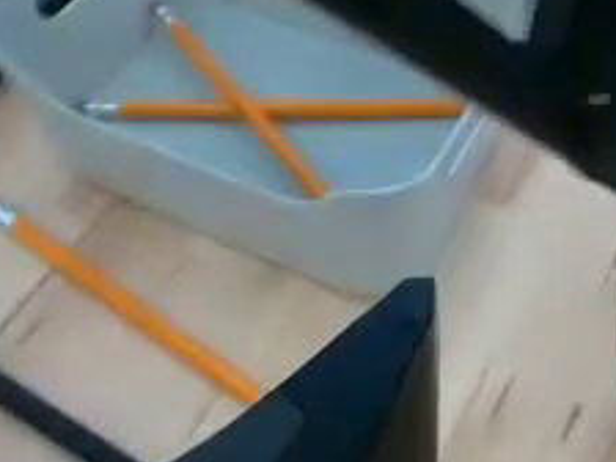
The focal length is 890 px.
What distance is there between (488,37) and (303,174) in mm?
295

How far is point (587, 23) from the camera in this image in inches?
4.60

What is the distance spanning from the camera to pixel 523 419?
0.33 metres

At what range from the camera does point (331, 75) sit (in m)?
0.43

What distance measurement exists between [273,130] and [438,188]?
4.27 inches

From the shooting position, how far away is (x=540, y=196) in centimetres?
38.2

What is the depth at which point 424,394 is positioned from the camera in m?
0.09

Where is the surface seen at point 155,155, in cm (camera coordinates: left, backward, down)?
(5.5, -34.5, -2.9)

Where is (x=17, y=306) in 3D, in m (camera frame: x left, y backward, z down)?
(0.111, -0.375, 0.029)

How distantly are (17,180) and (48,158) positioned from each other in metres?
0.02

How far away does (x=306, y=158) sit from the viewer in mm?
403

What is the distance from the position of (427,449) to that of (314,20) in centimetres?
37.2

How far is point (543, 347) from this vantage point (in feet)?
1.12

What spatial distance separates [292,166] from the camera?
39.2 centimetres

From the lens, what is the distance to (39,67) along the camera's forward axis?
0.39 metres

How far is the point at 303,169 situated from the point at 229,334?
7.9cm

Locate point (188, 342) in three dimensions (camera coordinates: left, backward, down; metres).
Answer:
(0.043, -0.353, 0.041)
